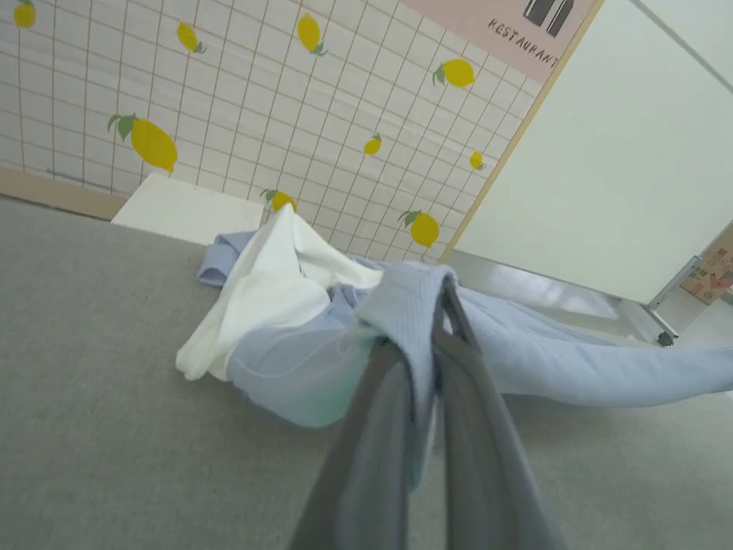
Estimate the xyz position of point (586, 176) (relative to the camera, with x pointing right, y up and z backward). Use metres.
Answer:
(0.689, 0.311, -1.082)

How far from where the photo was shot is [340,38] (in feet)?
2.143

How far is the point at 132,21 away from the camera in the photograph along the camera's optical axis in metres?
0.618

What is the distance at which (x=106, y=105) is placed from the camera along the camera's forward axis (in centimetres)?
70.0

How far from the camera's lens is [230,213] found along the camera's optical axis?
790mm

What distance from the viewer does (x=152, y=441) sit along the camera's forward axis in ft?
0.678

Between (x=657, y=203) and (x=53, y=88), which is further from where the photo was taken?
(x=657, y=203)

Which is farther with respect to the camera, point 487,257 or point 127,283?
point 487,257

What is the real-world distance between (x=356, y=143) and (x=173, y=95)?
0.340 m

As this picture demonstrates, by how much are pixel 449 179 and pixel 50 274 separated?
29.22 inches

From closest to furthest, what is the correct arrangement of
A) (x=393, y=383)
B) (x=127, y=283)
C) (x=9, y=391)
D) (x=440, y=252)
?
(x=393, y=383) → (x=9, y=391) → (x=127, y=283) → (x=440, y=252)

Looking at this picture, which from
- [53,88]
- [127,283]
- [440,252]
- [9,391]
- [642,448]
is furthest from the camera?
[440,252]

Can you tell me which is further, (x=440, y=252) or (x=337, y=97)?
(x=440, y=252)

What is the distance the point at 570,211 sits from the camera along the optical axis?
3.807ft

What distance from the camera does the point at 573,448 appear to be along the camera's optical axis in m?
0.301

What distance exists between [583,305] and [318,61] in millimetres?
1386

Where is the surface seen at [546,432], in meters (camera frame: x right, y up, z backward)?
(0.153, -0.135, -0.304)

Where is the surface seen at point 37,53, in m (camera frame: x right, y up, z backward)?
(-0.545, 0.367, -0.638)

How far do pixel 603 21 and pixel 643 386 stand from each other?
956 millimetres

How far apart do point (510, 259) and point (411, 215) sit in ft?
1.791

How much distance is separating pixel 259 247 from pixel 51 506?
18.8 cm

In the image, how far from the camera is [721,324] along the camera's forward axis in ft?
6.880

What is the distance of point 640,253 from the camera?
1.330 meters
